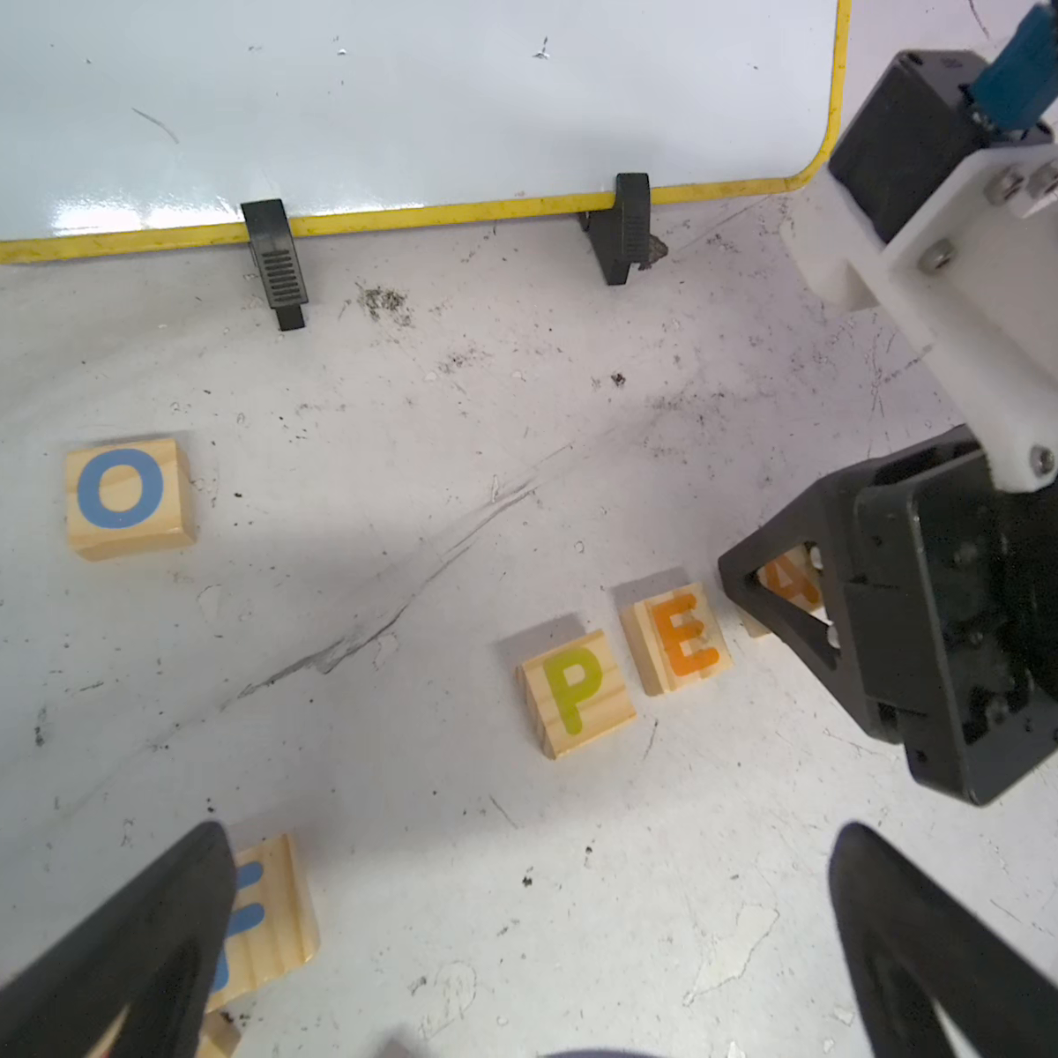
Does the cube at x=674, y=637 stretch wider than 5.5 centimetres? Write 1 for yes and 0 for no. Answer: 0
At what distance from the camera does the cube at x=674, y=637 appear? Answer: 20.5 centimetres.
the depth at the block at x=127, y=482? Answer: 18.0 centimetres.
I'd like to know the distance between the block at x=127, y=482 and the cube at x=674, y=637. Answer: 17.9 centimetres.
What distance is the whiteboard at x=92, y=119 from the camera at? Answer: 18.3 centimetres.
